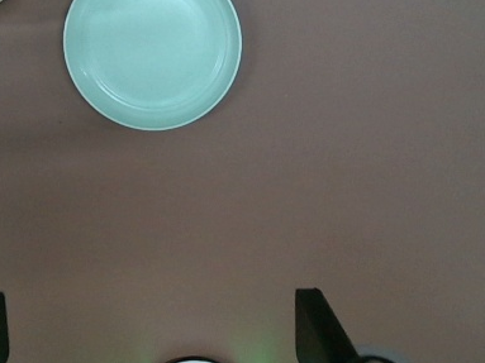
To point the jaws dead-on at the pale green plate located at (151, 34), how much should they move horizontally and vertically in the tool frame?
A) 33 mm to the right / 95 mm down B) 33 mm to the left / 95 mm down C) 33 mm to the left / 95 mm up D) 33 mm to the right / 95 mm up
C
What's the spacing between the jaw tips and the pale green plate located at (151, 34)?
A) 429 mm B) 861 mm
A
